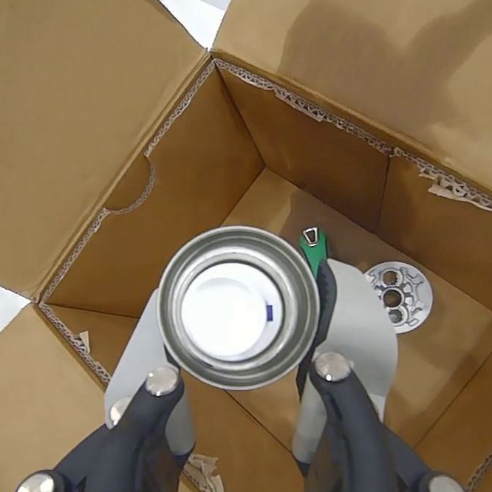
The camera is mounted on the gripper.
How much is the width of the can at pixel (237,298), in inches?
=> 2
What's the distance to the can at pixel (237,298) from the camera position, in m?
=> 0.09
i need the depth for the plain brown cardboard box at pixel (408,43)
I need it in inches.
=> 7
